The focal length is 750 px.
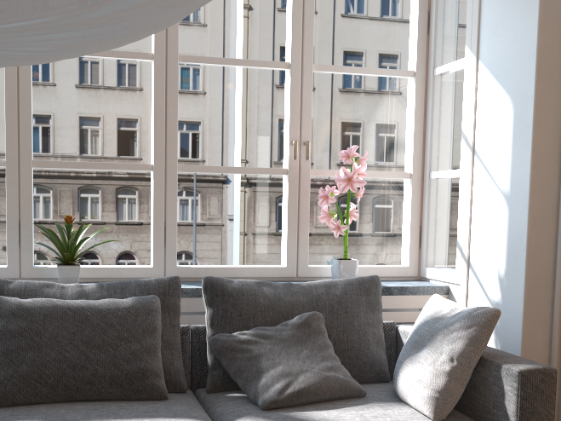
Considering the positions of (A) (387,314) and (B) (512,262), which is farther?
(A) (387,314)

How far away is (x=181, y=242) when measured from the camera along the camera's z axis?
5665cm

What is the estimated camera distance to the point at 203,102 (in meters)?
57.0

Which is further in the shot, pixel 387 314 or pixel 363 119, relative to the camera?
pixel 363 119

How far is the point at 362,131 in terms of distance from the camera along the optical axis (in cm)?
5349

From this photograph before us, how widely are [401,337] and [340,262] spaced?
53 cm

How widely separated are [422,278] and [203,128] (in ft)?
176

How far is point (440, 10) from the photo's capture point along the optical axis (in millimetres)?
17060

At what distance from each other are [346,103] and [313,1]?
50385 mm

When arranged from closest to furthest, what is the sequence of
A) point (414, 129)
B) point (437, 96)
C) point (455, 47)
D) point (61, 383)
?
point (61, 383)
point (414, 129)
point (437, 96)
point (455, 47)

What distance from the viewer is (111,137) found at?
187ft

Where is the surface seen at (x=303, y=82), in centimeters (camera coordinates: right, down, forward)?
(11, -65, 391)

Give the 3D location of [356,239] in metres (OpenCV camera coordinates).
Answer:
(5.30, 2.08, 53.13)

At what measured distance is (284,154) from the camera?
34970mm

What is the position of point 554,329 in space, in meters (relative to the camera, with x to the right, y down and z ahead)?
(1.16, 0.50, 3.20)

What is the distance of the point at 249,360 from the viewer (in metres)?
2.92

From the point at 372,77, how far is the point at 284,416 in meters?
52.2

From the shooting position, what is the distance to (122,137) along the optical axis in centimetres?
5710

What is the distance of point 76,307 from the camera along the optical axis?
113 inches

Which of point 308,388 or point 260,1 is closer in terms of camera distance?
point 308,388

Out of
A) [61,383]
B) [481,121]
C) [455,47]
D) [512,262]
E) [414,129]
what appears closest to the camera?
[61,383]

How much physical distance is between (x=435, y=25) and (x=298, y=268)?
1.44 metres

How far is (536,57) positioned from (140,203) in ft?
180
